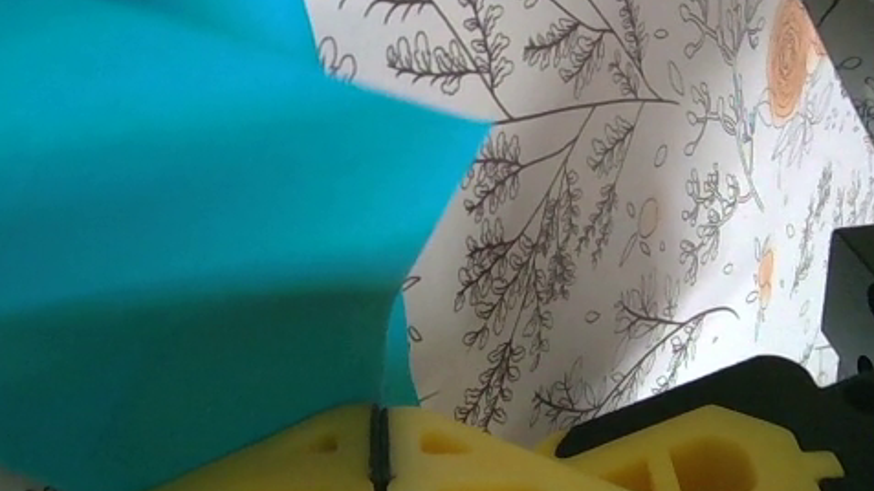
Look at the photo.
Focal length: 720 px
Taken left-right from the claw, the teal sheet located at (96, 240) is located 1 inch left.
